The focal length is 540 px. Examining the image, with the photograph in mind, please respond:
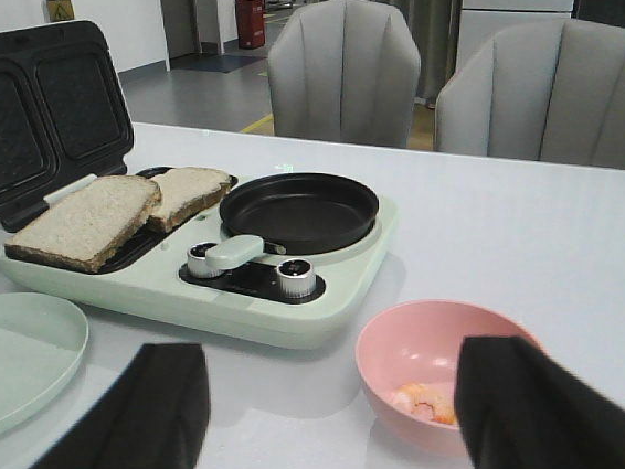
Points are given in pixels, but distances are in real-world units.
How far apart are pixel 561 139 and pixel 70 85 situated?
1058 mm

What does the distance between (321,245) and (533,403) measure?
16.21 inches

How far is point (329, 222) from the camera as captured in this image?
56.8 centimetres

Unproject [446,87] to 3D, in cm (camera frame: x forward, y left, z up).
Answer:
(126.1, -31.2, 34.1)

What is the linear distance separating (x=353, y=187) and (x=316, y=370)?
0.226m

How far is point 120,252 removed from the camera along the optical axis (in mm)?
516

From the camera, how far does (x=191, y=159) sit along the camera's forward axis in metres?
0.917

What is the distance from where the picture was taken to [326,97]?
183.8cm

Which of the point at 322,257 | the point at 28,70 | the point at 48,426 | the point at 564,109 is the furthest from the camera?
the point at 564,109

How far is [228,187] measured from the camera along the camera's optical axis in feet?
2.055

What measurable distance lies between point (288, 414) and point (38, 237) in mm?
292

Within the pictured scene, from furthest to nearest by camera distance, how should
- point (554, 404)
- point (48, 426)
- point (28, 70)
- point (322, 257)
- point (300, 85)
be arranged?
point (300, 85)
point (28, 70)
point (322, 257)
point (48, 426)
point (554, 404)

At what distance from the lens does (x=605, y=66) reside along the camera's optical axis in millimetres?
1179

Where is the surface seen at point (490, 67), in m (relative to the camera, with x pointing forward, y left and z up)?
(1.266, -0.415, 0.388)

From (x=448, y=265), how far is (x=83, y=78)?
1.543 ft

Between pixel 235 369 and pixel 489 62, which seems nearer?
pixel 235 369

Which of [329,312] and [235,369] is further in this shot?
[235,369]

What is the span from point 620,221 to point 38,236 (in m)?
0.665

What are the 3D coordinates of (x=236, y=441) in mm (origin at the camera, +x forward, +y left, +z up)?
(390, 54, -147)

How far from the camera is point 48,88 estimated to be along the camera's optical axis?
0.592m

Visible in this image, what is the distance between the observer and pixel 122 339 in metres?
0.491

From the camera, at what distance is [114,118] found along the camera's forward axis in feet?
2.266

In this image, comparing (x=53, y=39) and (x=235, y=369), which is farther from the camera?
(x=53, y=39)
